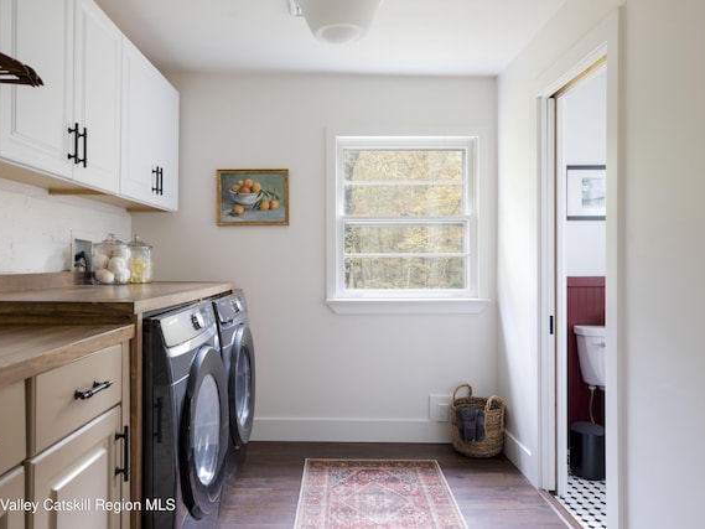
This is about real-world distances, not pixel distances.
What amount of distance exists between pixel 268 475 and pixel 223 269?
122 cm

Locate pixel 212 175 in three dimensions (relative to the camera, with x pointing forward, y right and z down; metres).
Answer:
(2.95, -0.87, -0.56)

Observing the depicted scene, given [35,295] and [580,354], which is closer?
[35,295]

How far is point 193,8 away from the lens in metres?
2.15

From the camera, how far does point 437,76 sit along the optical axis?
9.74ft

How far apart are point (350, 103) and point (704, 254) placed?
215 centimetres

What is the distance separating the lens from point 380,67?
2834mm

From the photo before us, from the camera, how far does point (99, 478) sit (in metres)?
1.20

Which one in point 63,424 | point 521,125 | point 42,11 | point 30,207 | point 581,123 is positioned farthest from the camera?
point 581,123

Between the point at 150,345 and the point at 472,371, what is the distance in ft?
7.10

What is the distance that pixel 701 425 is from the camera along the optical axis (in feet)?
4.42

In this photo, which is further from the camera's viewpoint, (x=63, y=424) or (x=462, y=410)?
(x=462, y=410)

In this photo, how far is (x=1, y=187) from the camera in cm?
183

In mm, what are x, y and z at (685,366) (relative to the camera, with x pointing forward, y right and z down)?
(1411, 967, 295)

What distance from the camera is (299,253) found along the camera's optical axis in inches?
117

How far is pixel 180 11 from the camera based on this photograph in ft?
7.15

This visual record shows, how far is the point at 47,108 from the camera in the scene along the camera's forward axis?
1.58 m

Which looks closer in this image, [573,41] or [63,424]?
[63,424]

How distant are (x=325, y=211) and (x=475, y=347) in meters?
1.27

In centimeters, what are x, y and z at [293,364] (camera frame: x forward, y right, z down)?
(297, -37, 63)

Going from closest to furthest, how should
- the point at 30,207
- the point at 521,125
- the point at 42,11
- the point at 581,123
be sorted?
the point at 42,11, the point at 30,207, the point at 521,125, the point at 581,123

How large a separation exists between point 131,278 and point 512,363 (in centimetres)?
217

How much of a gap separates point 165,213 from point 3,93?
1579 mm
